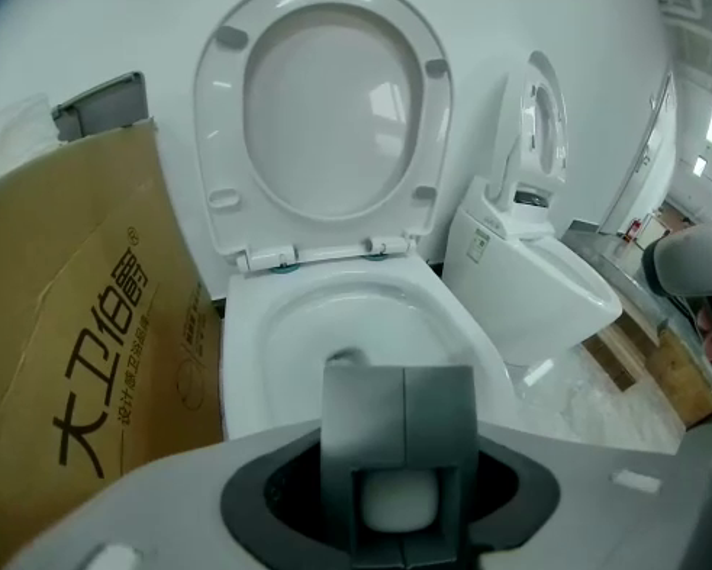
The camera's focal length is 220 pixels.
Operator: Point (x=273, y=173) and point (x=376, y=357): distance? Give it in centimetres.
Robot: 37.0 centimetres
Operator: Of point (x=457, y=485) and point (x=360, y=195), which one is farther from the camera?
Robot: point (x=360, y=195)
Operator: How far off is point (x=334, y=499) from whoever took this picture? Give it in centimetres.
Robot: 5.7 centimetres
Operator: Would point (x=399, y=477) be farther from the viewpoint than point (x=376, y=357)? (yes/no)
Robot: no
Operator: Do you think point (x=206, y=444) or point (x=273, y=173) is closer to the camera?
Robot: point (x=273, y=173)
